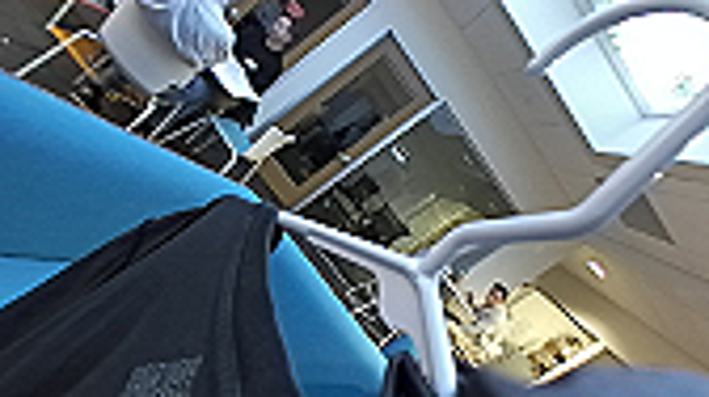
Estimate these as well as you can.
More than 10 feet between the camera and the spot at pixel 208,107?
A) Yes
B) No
B) No
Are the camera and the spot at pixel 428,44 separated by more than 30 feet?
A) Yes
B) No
B) No
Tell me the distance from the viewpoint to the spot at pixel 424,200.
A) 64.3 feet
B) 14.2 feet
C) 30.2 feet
B) 14.2 feet
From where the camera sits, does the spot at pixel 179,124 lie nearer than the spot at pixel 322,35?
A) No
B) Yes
B) Yes
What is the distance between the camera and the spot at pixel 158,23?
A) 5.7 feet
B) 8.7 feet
A) 5.7 feet
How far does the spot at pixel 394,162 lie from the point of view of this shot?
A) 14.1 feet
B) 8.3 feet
A) 14.1 feet
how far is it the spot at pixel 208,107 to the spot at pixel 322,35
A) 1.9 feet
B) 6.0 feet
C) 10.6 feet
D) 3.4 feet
B) 6.0 feet
